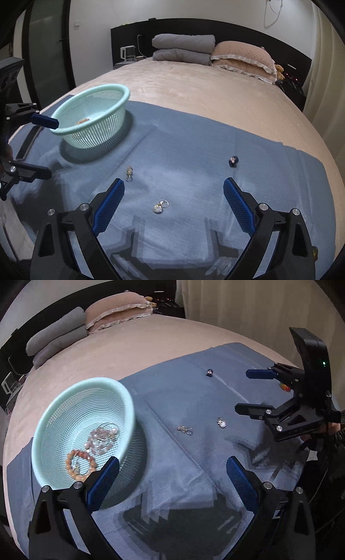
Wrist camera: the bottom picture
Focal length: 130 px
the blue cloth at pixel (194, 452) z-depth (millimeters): 208
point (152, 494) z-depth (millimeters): 169
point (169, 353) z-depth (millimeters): 408
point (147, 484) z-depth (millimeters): 179
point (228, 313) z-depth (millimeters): 906
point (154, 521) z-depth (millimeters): 144
